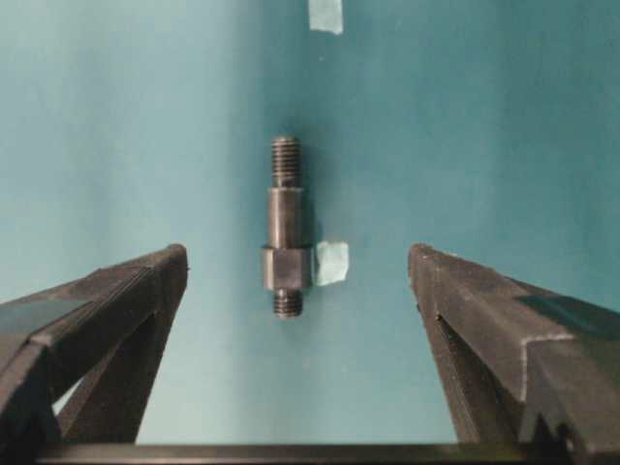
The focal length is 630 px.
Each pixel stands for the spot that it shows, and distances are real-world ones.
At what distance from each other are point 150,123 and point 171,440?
0.126 meters

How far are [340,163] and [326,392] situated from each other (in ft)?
0.296

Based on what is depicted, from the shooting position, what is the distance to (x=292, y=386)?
9.77 inches

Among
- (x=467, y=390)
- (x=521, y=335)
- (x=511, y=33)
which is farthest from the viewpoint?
(x=511, y=33)

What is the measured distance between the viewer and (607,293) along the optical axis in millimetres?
243

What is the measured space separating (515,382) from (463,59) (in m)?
0.163

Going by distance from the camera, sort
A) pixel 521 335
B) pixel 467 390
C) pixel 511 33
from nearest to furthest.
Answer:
pixel 521 335
pixel 467 390
pixel 511 33

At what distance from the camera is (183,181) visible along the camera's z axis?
0.767ft

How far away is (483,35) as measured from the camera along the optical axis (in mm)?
224

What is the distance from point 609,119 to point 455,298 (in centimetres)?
15.1

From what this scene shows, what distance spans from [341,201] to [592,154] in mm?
95

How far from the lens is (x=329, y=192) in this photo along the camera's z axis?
0.235m

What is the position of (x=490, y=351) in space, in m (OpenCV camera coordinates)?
(0.029, 0.017, 0.100)

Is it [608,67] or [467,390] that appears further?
[608,67]

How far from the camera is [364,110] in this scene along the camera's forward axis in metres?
0.229

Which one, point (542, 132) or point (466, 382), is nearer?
point (466, 382)

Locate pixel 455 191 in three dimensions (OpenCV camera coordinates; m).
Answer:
(0.056, -0.019, 0.235)

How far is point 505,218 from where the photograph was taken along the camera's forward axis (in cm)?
23.7

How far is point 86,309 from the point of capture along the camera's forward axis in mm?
98

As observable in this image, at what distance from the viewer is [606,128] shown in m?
0.231

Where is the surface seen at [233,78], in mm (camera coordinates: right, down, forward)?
(-26, -59, 227)

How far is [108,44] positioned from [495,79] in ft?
0.459

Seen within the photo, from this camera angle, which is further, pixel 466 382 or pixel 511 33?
pixel 511 33
